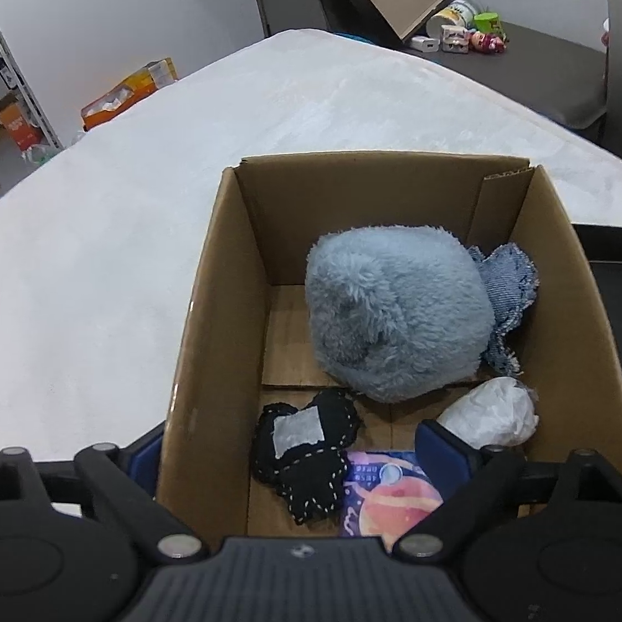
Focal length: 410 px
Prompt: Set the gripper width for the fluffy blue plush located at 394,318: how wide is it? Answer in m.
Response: The fluffy blue plush located at 394,318 is roughly 0.084 metres across.

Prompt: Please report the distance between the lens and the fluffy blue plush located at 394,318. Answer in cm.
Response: From where the picture was taken, the fluffy blue plush located at 394,318 is about 15.6 centimetres away.

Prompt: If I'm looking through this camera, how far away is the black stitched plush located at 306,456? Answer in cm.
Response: The distance between the lens and the black stitched plush located at 306,456 is 17.3 centimetres.

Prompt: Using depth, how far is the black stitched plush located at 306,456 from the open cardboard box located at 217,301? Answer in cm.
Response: The distance separating the black stitched plush located at 306,456 and the open cardboard box located at 217,301 is roughly 7.6 centimetres.

